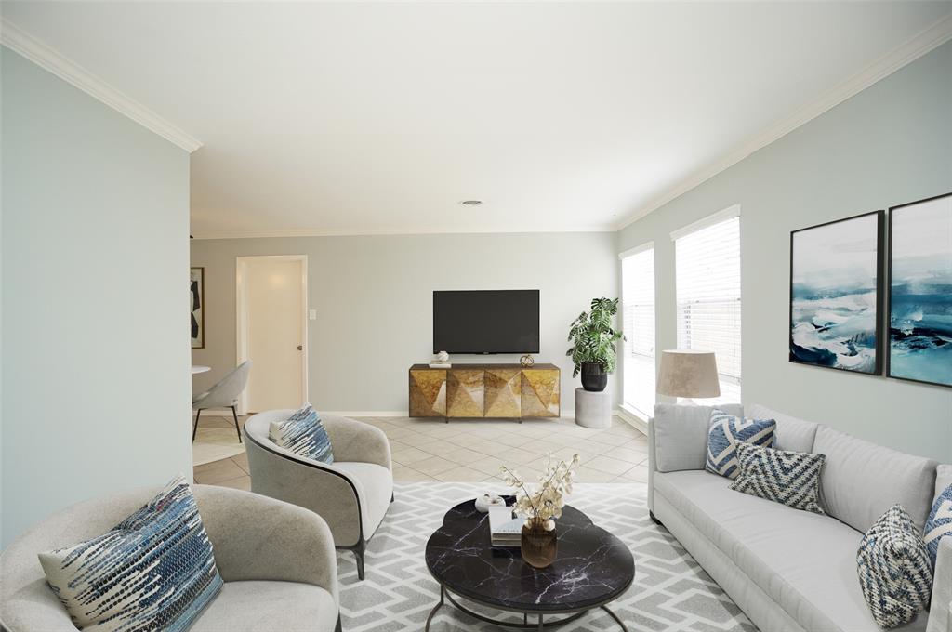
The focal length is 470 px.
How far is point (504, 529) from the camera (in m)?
2.04
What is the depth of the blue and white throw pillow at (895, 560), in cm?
142.0
